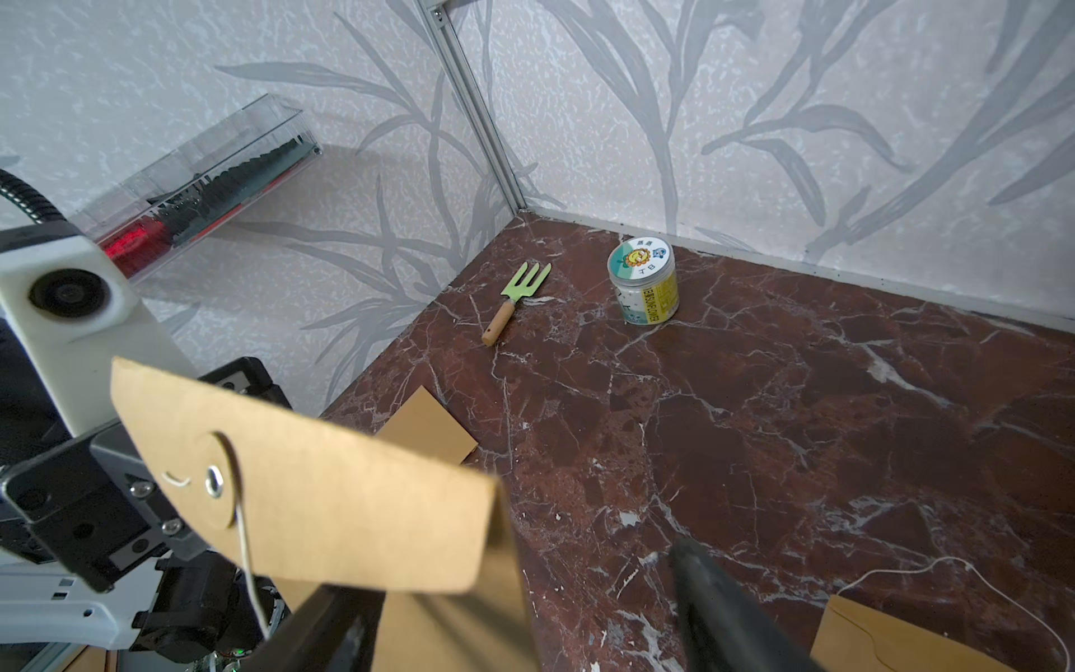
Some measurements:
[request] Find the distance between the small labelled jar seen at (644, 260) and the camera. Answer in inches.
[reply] I'd estimate 19.3 in.
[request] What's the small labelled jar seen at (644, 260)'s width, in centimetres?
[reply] 7.8 cm
